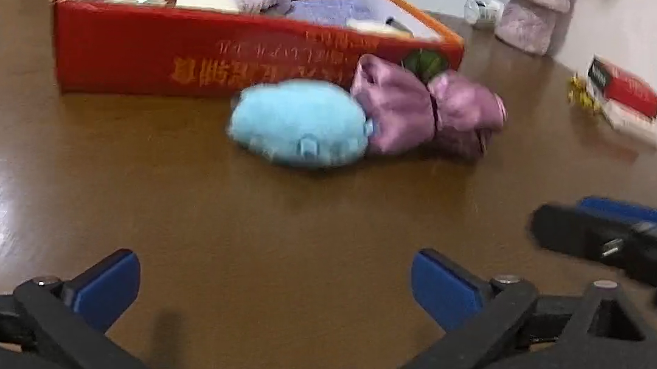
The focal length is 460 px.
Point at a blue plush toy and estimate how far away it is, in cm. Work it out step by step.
Pixel: (297, 122)
Edges: (233, 111), (370, 133)
Size in pixels = √((370 - 233)² + (133 - 111)²) = 139 px
True size ≈ 8.8 cm
Depth = focal length · true size / size in pixels = 460 · 8.8 / 139 = 29.1 cm
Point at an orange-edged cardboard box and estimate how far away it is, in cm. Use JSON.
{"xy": [112, 48], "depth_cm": 29.9}
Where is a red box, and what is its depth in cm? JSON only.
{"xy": [615, 84], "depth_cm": 51.8}
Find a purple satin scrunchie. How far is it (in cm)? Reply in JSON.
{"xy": [456, 113], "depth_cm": 29.9}
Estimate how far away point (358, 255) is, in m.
0.227
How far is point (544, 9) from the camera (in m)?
0.694
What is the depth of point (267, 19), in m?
0.314
